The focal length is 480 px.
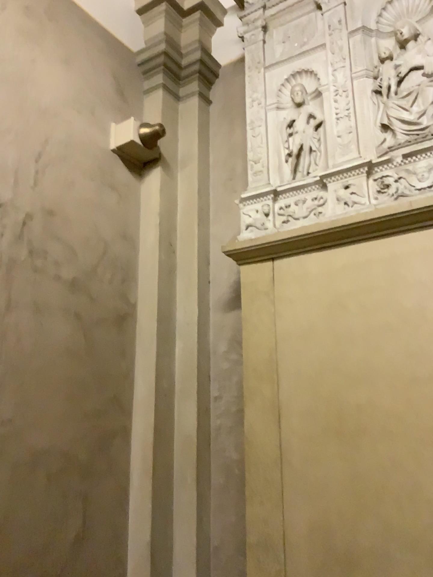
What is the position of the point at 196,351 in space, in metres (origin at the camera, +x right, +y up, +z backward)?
(-0.14, -0.42, -3.13)

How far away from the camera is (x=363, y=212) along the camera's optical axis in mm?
2541

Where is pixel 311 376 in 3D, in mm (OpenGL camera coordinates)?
(496, -473, -2559)

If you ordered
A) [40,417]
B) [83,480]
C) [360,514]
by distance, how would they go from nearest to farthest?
[360,514]
[40,417]
[83,480]

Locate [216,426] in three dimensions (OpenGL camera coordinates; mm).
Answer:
(-6, -877, -3051)

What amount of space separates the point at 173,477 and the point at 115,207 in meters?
1.74

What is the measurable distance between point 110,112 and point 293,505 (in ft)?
8.79

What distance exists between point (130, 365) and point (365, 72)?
2250 mm

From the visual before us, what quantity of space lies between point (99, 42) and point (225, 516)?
10.4ft

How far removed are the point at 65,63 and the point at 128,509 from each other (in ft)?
8.90

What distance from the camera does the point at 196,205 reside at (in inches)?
134

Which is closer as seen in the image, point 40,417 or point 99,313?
point 40,417

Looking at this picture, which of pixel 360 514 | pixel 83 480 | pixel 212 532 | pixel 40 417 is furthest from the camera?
pixel 212 532

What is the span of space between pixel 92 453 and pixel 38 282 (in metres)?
1.00

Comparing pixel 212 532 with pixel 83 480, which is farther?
pixel 212 532

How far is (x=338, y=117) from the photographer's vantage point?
2.86 meters

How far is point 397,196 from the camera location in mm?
2520

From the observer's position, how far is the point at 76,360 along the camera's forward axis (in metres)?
2.71

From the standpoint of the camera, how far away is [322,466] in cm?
242

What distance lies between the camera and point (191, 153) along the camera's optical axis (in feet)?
11.5

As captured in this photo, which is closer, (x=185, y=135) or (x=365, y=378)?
(x=365, y=378)

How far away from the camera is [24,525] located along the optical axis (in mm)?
2297

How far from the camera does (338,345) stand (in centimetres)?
251
